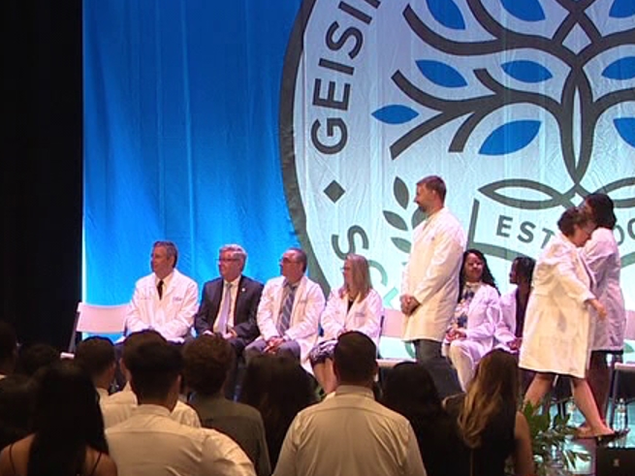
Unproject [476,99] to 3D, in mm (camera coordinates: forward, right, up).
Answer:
(12525, 1110, 967)

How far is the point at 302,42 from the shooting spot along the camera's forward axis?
12.8 meters

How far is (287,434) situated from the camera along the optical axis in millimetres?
5167

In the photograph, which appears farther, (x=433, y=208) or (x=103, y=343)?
(x=433, y=208)

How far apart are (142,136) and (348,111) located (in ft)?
5.14

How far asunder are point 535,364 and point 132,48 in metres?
4.62

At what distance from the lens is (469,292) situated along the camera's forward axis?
1119cm

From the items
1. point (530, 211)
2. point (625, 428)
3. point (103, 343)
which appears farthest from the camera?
point (530, 211)

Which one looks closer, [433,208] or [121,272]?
[433,208]

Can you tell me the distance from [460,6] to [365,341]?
7724 millimetres

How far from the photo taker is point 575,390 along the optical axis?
393 inches

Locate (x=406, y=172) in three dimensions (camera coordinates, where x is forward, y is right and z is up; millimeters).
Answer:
(12662, 630, 465)

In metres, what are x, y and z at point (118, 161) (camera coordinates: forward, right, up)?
(13.17, -1.46, 0.56)

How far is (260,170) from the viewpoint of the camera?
1294 cm

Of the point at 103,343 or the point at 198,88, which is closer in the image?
the point at 103,343

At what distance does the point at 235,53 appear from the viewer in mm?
12984

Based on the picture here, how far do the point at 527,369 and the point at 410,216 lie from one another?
2.62 meters

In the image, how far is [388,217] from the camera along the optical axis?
41.6 feet

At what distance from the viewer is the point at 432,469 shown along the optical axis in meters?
5.42

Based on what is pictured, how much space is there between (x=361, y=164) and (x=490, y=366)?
7.23 meters

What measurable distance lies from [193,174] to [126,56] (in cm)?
101

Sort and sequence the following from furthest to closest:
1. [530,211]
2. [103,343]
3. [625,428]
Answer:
[530,211] > [625,428] > [103,343]

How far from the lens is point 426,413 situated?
17.5 ft
